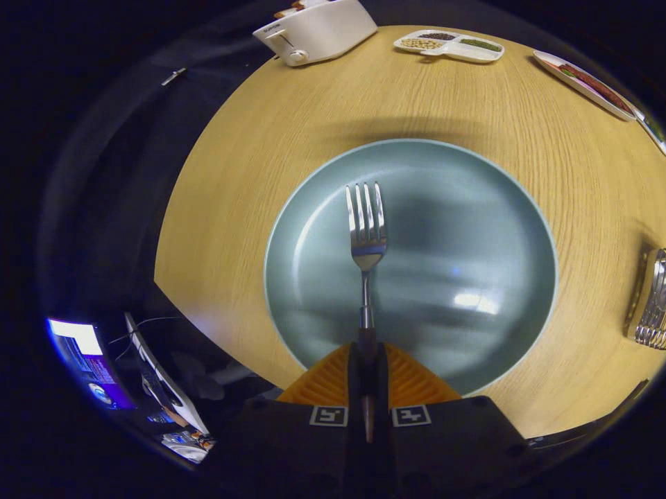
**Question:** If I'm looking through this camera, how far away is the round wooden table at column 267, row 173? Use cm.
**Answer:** 23.9 cm

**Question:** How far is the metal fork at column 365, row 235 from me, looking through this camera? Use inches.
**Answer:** 6.3 in

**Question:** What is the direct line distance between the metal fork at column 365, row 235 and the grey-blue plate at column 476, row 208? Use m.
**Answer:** 0.082 m

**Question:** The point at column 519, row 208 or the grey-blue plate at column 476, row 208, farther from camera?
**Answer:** the grey-blue plate at column 476, row 208

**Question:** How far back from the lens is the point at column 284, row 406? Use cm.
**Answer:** 6.2 cm

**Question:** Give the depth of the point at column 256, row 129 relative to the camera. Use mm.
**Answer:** 275 mm

